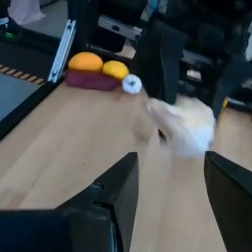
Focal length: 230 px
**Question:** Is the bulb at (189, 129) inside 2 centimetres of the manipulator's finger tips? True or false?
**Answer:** false

